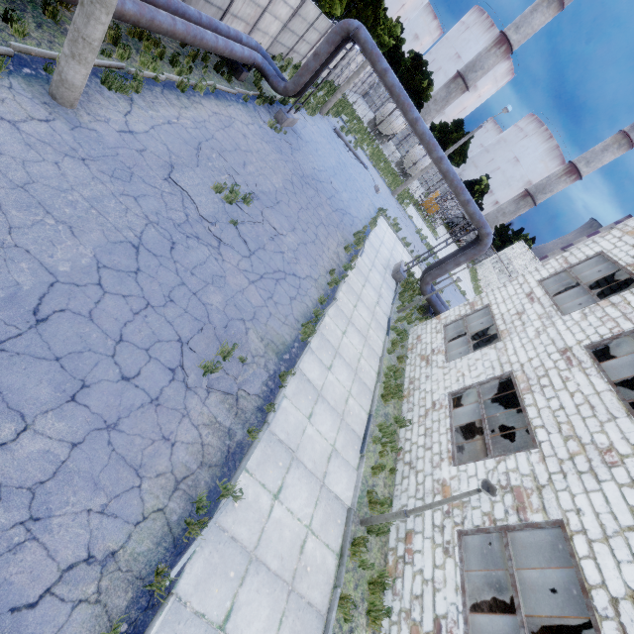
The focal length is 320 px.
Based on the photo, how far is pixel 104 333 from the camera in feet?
17.3

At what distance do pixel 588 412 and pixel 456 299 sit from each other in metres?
23.6

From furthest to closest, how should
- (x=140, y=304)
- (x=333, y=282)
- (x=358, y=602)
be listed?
(x=333, y=282)
(x=358, y=602)
(x=140, y=304)

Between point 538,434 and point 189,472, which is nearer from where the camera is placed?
point 189,472

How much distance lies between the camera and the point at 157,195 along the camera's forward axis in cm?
759

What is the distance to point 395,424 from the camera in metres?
10.9

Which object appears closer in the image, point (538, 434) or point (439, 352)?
point (538, 434)

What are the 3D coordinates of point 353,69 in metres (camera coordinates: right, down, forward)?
(4.08, -27.92, 35.81)

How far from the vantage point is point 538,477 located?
270 inches

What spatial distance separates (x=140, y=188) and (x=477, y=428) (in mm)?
17119

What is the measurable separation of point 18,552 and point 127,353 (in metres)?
2.74

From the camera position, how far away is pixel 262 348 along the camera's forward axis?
7832 millimetres

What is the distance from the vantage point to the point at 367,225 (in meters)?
18.2

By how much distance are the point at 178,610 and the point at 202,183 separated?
9.25 meters

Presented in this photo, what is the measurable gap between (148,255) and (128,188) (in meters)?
1.75

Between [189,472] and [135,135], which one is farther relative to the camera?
[135,135]

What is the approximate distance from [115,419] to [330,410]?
5.25m

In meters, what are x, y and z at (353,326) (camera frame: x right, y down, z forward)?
(1.36, 0.35, 11.91)

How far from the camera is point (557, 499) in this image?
6.32 metres

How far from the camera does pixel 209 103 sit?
11.7m

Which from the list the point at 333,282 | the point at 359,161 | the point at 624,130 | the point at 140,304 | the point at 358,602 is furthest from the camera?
the point at 624,130

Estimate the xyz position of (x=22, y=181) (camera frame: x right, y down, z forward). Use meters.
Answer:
(-5.04, -2.31, 5.43)

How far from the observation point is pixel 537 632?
10656 mm
